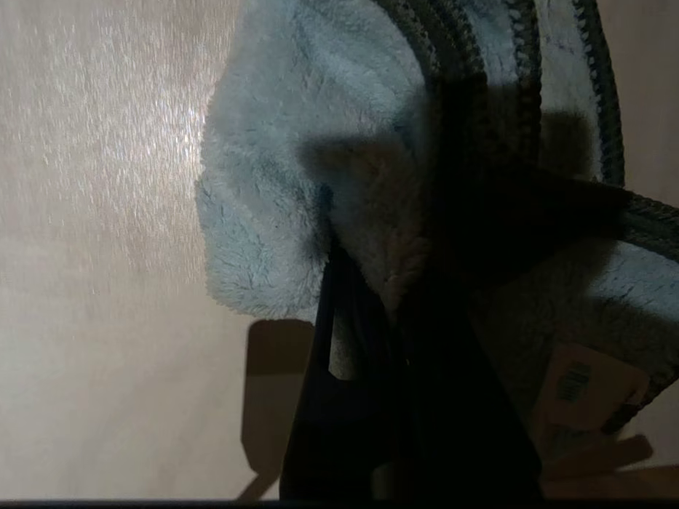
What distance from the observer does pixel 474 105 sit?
12.4cm

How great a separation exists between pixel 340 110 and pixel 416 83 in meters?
0.020

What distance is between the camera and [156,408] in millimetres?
159

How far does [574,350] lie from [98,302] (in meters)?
0.150

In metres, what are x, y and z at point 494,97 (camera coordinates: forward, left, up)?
(0.124, -0.041, 0.042)

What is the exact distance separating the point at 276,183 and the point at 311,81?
0.091ft

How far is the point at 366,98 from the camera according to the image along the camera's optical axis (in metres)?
0.120

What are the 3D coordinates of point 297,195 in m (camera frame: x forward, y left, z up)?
(0.124, 0.011, 0.015)

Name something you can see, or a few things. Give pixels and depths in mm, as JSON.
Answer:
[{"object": "cloth", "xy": [286, 174], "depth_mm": 124}]

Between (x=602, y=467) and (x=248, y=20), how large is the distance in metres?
0.189

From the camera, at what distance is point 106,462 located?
0.529ft

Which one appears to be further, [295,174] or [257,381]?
[257,381]

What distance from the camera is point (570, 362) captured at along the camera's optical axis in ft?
0.469

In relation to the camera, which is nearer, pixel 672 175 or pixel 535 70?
pixel 535 70

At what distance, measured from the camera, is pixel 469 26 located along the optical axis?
121 millimetres

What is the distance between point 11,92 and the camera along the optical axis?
137mm

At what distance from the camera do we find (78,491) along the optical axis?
16.5 cm
